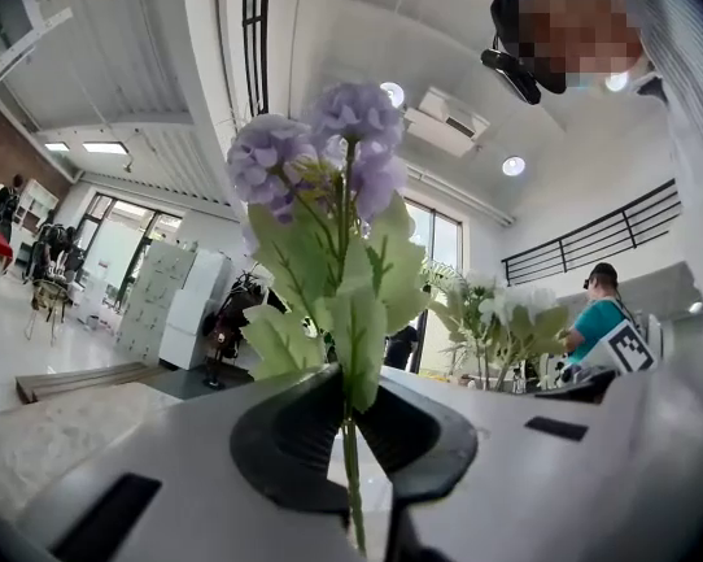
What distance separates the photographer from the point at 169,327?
2.016 metres

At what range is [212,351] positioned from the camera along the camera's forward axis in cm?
250.2

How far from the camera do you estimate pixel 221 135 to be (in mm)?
1373

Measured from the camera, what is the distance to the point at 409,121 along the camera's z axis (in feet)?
10.846

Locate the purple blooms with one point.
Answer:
[319, 151]

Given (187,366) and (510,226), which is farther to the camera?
(510,226)

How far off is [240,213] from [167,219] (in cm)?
191.9

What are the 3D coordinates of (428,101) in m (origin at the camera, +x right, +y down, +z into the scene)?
(1.522, -3.420, 2.786)

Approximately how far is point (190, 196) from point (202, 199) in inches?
11.90

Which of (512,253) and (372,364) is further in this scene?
(512,253)

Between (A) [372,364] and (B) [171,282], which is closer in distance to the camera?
(A) [372,364]

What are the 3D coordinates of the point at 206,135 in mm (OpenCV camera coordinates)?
(-1365, -1360, 1302)

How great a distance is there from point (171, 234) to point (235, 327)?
241.4 cm

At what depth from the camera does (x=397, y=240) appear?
9.8cm

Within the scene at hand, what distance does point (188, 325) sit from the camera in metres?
2.101

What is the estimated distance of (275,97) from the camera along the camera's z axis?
2426 mm

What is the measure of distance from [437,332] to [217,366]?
4.081 metres

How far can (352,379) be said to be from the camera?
0.081m
